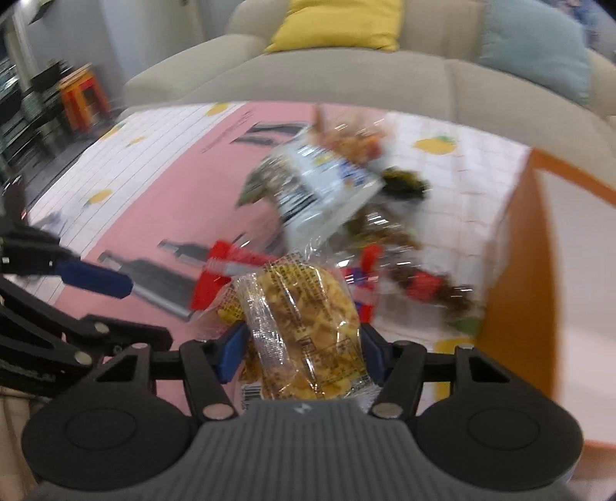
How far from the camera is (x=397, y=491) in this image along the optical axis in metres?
0.032

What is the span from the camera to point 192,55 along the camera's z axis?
0.791 metres

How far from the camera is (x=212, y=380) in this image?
0.070m

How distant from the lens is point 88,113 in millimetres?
1714

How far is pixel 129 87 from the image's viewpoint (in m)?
0.723

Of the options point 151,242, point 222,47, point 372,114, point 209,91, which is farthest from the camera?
point 222,47

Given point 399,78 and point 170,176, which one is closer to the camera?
point 170,176

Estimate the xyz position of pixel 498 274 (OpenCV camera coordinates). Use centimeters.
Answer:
(14.4, 1.0, 18.1)

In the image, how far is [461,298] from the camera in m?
0.192

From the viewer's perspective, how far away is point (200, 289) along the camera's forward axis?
0.215 m

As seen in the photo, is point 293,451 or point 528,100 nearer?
point 293,451

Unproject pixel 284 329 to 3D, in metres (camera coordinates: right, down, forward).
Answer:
(-0.009, 0.030, 0.122)

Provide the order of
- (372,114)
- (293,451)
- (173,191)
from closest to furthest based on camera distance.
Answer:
(293,451)
(173,191)
(372,114)

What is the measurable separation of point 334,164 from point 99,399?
0.220 meters

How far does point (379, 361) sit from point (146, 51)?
9.079ft

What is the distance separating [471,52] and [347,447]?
1.191 m

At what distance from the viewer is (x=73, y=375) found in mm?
71

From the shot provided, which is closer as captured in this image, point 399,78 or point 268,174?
point 268,174

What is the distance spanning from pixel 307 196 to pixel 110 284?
156 mm

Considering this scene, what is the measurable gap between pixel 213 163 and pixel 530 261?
1.294 ft

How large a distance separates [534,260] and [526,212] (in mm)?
47

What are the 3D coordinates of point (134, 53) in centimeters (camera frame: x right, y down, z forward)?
(-140.0, -169.7, 158.7)

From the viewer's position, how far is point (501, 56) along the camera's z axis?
598 mm
